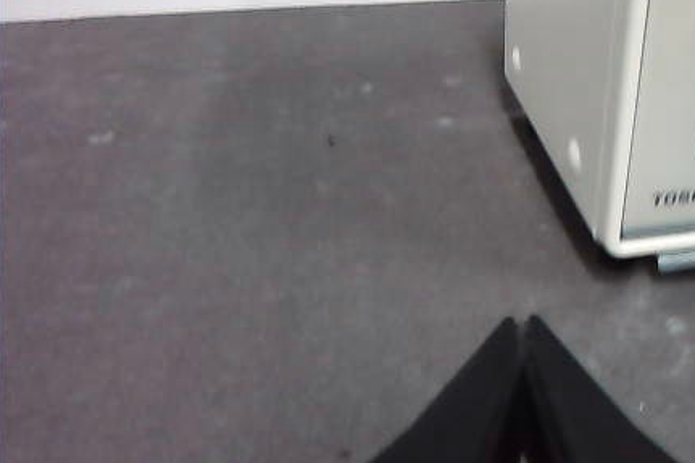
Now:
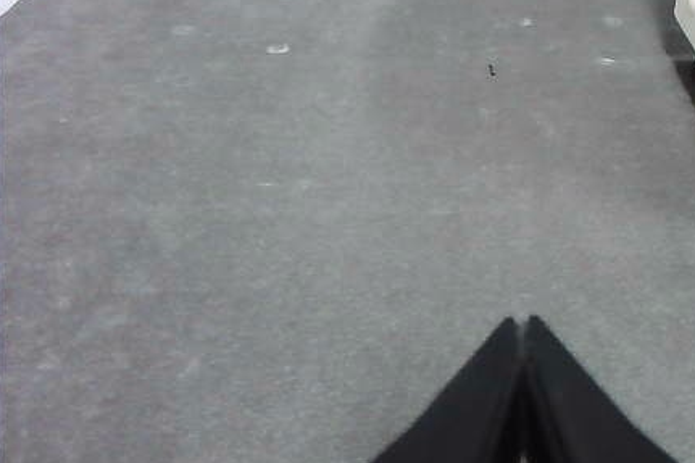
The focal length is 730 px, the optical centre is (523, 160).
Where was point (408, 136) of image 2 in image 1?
[242, 219]
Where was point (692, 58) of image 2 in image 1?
[524, 116]
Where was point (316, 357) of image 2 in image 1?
out of view
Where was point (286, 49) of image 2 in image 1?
[109, 137]
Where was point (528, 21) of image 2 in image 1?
[368, 87]
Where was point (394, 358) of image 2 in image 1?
[222, 460]
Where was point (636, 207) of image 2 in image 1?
[472, 268]
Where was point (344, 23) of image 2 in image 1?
[174, 104]
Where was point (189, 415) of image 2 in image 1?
out of view
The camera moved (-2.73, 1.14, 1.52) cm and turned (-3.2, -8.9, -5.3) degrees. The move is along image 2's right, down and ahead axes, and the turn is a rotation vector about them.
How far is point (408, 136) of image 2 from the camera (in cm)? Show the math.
In image 1: (242, 219)
Lens distortion: small
Without the rotation = (242, 219) rotated by (3.2, 8.9, 5.3) degrees = (364, 156)
Disparity in x = 364 − 408 = -44 px
Pixels from centre = 364 − 523 = -159 px
Depth = (focal length × move right − pixels from centre × move ahead) ÷ disparity = (730 × (-2.73) − (-159) × 1.52) ÷ (-44) = (-1992.9 − (-241.68)) ÷ (-44) = -1751.22 ÷ (-44) = 39.8 cm
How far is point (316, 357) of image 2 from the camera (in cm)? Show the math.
In image 1: out of view, so can't triangulate
Depth by eye ≈ 27.1 cm
